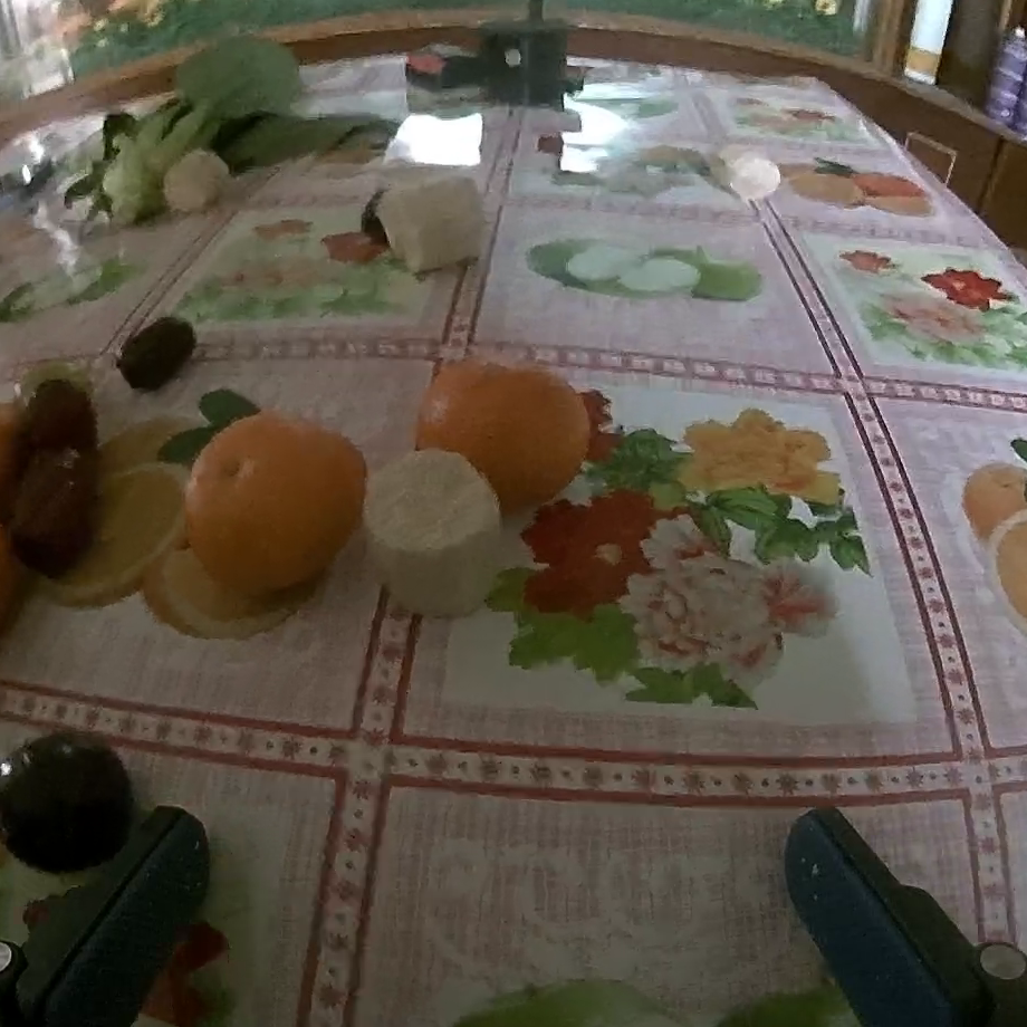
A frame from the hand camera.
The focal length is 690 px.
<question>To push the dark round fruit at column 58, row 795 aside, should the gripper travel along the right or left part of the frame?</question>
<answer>Left.</answer>
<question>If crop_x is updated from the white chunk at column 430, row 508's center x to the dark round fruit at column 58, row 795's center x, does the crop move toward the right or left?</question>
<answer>Left.</answer>
